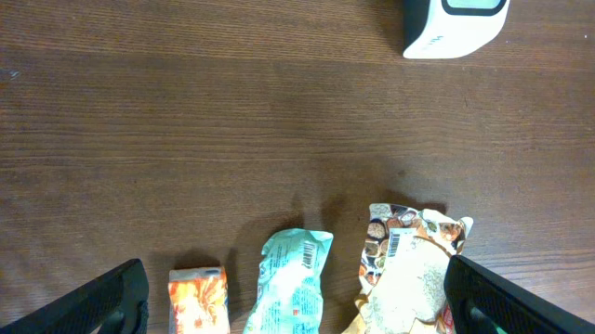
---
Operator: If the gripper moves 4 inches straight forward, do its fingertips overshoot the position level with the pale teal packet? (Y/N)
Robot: N
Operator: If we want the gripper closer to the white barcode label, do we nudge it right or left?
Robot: right
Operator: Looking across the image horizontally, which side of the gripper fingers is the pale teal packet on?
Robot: left
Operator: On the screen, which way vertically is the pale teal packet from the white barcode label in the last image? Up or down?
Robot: down
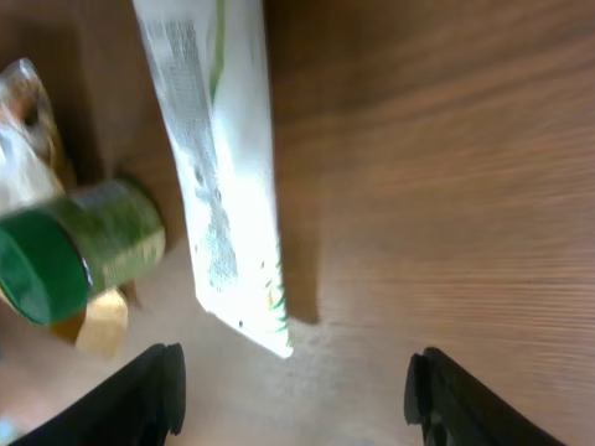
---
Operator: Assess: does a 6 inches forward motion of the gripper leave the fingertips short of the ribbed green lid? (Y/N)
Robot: N
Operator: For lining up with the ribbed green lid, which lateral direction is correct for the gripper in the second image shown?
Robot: left
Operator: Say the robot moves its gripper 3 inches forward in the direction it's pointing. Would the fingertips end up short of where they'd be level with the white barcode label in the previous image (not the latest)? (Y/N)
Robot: Y
